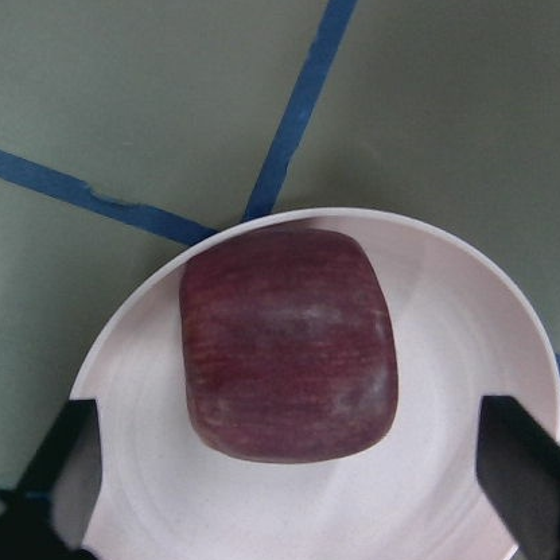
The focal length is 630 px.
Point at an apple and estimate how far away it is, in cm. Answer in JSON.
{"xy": [286, 345], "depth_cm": 17.2}
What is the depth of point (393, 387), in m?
0.181
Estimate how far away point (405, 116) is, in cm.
23.8
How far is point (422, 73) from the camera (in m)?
0.235
